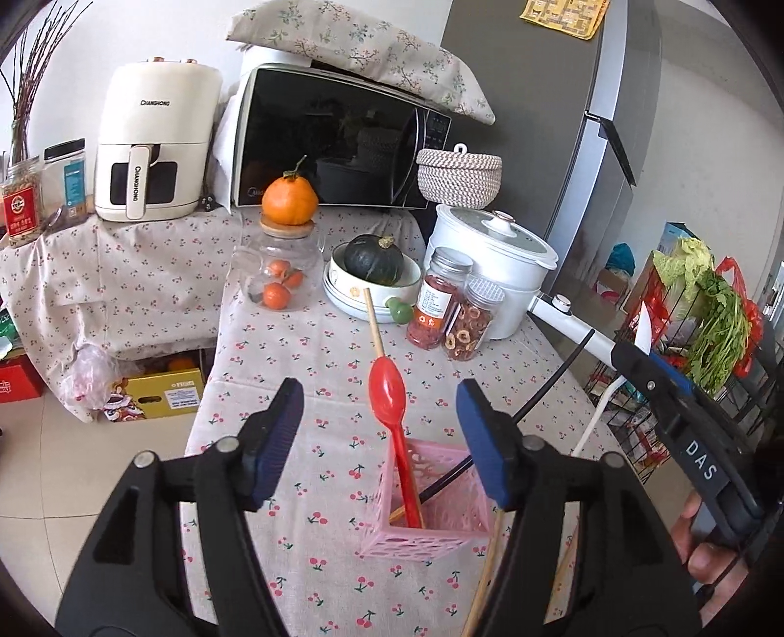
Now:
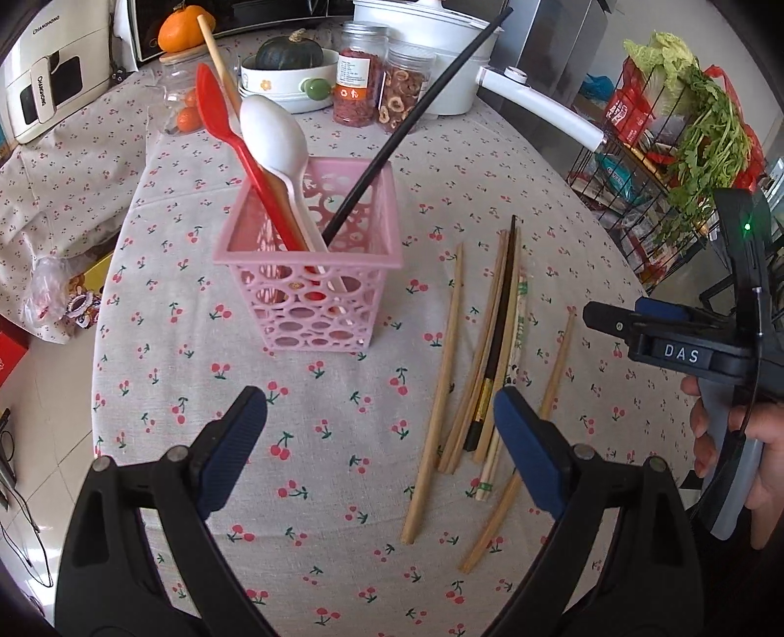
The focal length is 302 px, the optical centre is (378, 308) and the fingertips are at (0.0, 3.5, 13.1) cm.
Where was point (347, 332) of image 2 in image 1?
[426, 553]
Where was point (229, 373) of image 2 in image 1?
[326, 566]
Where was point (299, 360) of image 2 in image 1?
[383, 563]
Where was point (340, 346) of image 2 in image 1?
[417, 558]
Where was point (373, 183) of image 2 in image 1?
[468, 463]
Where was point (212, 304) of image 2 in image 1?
[310, 509]
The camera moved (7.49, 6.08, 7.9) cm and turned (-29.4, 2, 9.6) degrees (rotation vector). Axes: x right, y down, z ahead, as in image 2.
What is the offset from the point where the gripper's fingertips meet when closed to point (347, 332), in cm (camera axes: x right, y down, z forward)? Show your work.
Same point in image 1: (426, 553)
Lens distortion: too large to triangulate
Depth by eye ≈ 18.2 cm
Right of the camera = (x − centre x) × depth ÷ focal length = (347 − 378) × 18.2 ÷ 302 = -1.9 cm
Down from the camera = (y − centre y) × depth ÷ focal length = (332 − 308) × 18.2 ÷ 302 = 1.4 cm
Offset = (right, down, depth) − fingertips = (-1.9, 1.4, 18.2) − (0.0, 3.5, 13.1) = (-1.9, -2.1, 5.1) cm
Between the fingers? no
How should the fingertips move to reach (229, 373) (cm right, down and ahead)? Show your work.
Same point in image 1: (326, 566)
Lens distortion: too large to triangulate
Depth by eye ≈ 17.9 cm
Right of the camera ≈ -9.8 cm
Down from the camera ≈ 4.3 cm
Offset = (right, down, depth) − fingertips = (-9.8, 4.3, 17.9) − (0.0, 3.5, 13.1) = (-9.8, 0.8, 4.8) cm
Between the fingers? no
